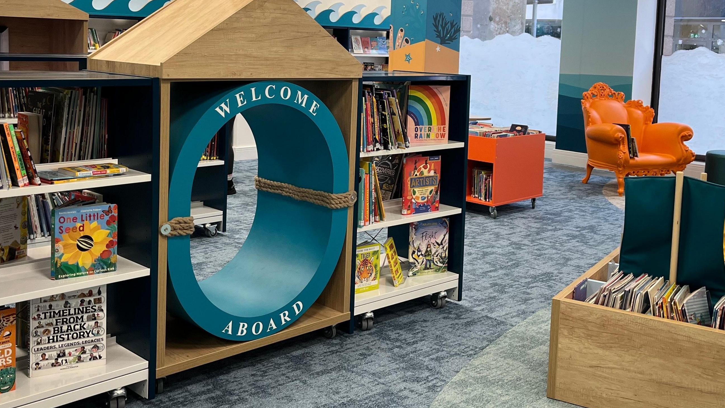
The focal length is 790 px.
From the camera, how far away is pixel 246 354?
3.68 m

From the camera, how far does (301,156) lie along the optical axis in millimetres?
3781

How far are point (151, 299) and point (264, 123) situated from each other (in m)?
1.13

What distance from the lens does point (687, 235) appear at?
327cm

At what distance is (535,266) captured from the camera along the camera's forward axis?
5315mm

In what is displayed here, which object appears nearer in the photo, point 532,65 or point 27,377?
point 27,377

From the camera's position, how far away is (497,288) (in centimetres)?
480

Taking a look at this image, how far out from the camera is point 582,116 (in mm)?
9895

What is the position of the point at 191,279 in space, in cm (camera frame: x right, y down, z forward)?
(-68, 30, 320)

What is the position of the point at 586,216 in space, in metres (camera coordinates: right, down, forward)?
(1.98, 0.11, 7.00)

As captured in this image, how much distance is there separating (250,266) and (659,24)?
7501mm

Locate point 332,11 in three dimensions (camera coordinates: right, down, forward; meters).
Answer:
(-0.39, -2.53, 10.35)

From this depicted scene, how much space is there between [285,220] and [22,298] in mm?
1451

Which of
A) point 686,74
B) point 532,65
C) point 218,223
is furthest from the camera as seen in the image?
point 532,65

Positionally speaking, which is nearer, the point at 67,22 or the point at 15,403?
the point at 15,403

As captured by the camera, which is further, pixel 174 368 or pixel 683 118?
pixel 683 118

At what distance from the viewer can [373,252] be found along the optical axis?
13.2 ft

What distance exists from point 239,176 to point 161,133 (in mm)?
5330

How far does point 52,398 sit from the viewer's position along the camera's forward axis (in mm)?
2840

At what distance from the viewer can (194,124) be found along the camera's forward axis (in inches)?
122

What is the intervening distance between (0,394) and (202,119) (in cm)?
120

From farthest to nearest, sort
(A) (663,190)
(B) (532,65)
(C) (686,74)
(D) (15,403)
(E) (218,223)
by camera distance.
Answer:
(B) (532,65) → (C) (686,74) → (E) (218,223) → (A) (663,190) → (D) (15,403)

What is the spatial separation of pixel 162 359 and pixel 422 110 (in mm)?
1934
